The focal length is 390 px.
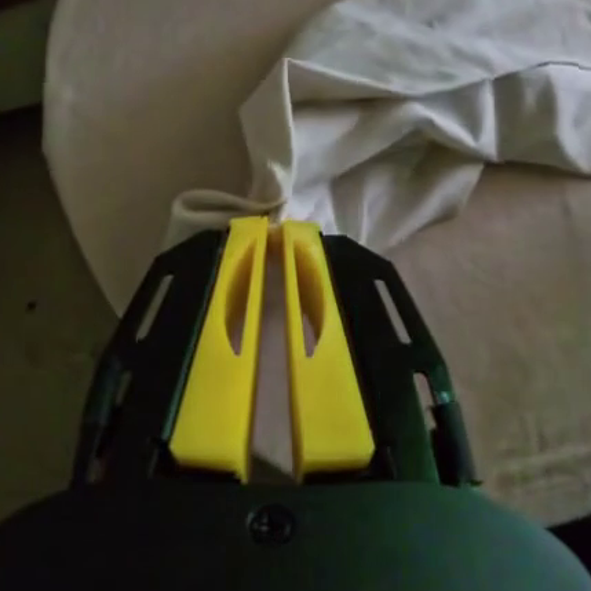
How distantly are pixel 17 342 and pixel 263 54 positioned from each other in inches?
46.32

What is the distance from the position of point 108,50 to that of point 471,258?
35.9 cm

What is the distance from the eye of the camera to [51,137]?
26.7 centimetres

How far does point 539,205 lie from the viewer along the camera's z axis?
0.283 metres

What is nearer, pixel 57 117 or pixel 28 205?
pixel 57 117

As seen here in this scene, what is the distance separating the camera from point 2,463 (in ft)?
3.202

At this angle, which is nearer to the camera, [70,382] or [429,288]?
[429,288]

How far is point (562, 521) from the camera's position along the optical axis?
0.265 m

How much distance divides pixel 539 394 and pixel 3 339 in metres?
1.335

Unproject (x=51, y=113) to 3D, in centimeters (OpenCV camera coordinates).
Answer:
(-21.2, -14.9, 26.7)

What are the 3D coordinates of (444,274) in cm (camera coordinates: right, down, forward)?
(11.0, -1.3, 27.7)

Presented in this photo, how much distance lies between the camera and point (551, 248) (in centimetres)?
28.2

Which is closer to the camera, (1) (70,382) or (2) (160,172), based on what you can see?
(2) (160,172)

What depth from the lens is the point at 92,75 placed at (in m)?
0.272

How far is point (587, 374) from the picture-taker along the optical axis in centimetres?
27.7

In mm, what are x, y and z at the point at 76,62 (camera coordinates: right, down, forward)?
(-200, -203, 272)

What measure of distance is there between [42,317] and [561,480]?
1.253 meters

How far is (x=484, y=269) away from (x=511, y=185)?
0.076 meters

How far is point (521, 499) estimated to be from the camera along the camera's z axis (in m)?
0.267

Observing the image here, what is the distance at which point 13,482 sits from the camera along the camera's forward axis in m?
0.974

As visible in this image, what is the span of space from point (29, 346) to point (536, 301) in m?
1.260
